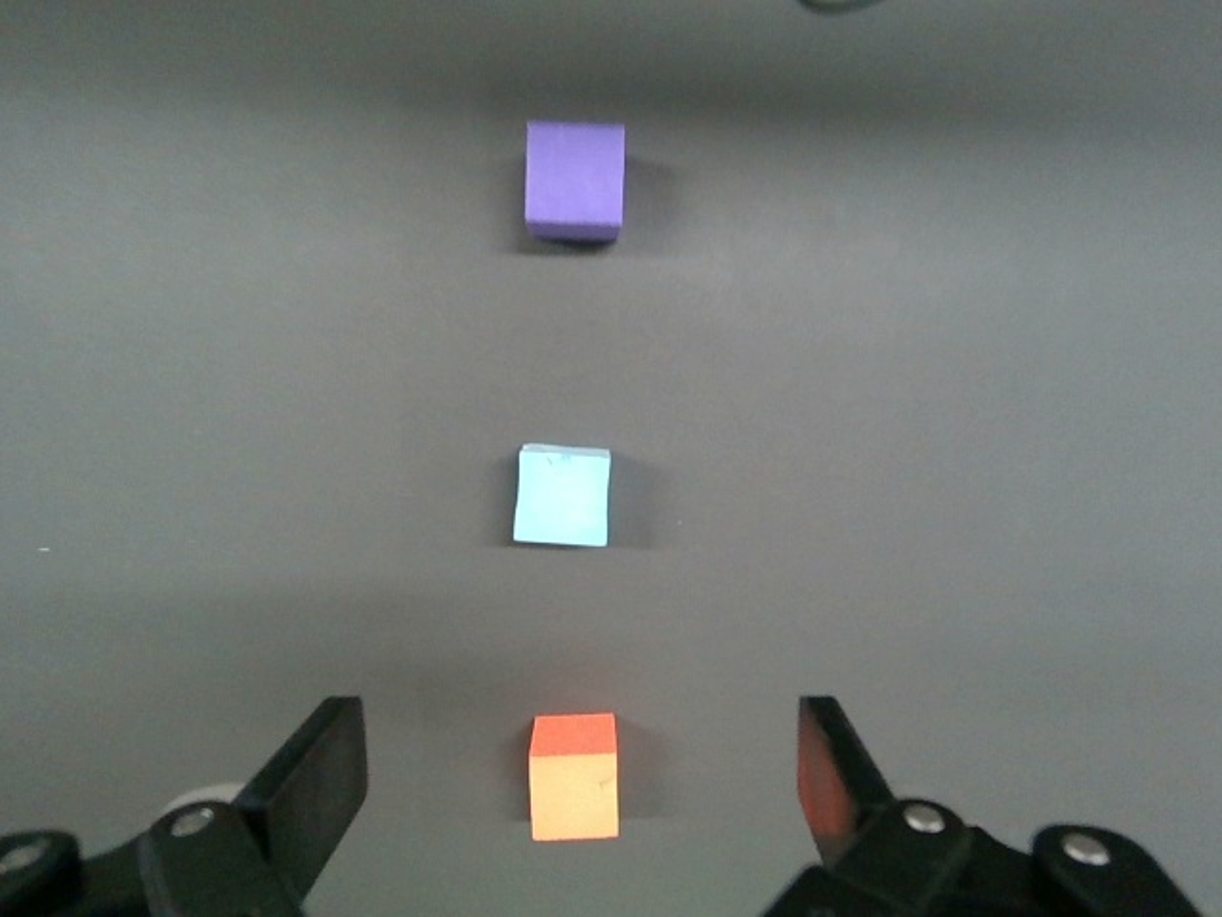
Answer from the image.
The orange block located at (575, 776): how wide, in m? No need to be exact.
0.06 m
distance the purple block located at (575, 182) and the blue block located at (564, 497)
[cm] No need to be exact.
Somewhere around 21 cm.
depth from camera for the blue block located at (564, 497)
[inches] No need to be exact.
Approximately 20 in.
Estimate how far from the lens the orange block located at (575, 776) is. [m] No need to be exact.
Estimated at 0.52 m.
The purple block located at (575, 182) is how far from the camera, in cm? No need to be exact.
I'd estimate 47 cm.
